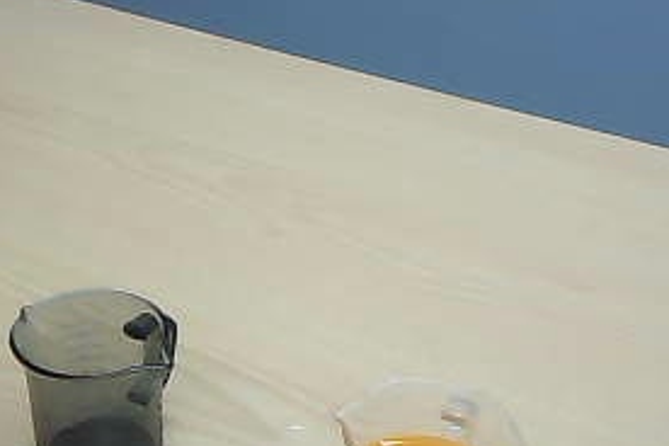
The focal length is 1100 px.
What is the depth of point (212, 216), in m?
0.614
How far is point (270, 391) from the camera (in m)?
0.487
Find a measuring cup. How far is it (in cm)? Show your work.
Location: (95, 350)
Endpoints: (30, 392), (161, 392)
Apparent size = 161 - 30 = 131 px
Real size ~ 4.8 cm
Depth = focal length * real size / apparent size = 1100 * 4.8 / 131 = 40.3 cm
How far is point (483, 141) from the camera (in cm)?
70.5
